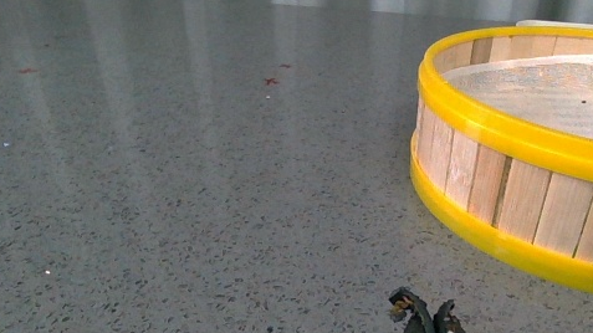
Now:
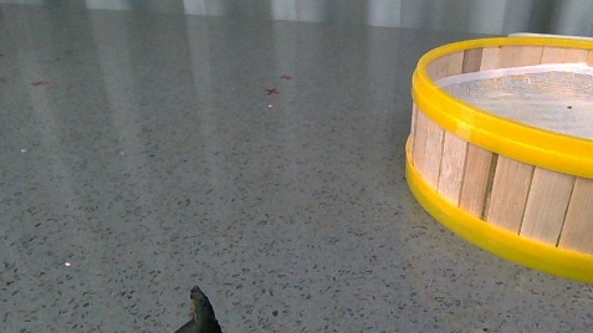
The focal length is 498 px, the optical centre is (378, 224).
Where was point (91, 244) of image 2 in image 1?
[74, 249]
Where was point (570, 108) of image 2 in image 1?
[584, 103]
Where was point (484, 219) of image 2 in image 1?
[495, 226]
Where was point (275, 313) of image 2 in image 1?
[270, 330]
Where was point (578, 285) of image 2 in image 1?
out of view
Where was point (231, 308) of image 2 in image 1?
[223, 324]
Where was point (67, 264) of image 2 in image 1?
[47, 272]
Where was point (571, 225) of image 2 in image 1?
[590, 235]
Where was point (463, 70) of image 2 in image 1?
[471, 61]
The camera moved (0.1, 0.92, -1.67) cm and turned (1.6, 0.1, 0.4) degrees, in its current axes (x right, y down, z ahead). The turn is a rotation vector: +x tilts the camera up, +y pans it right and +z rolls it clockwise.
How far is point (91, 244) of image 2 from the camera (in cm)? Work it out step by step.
In image 1: (74, 249)
Lens distortion: small
With the camera's turn undone = (74, 249) rotated by (-1.6, -0.1, -0.4) degrees = (72, 265)
Parallax in y = 265 − 244 = 21 px
Pixels from centre = 265 − 224 = 41 px
Depth = (focal length × move down − pixels from centre × move ahead) ÷ parallax = (498 × 0.92 − 41 × (-1.67)) ÷ 21 = (458.16 − (-68.47)) ÷ 21 = 526.63 ÷ 21 = 25.1 cm
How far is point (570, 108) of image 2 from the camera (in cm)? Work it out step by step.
In image 1: (584, 103)
Lens distortion: small
With the camera's turn undone = (584, 103) rotated by (-1.6, -0.1, -0.4) degrees = (581, 116)
Parallax in x = 581 − 570 = 11 px
Pixels from centre = 581 − 378 = 203 px
Depth = (focal length × move right − pixels from centre × move ahead) ÷ parallax = (498 × 0.1 − 203 × (-1.67)) ÷ 11 = (49.8 − (-339.01)) ÷ 11 = 388.81 ÷ 11 = 35.3 cm
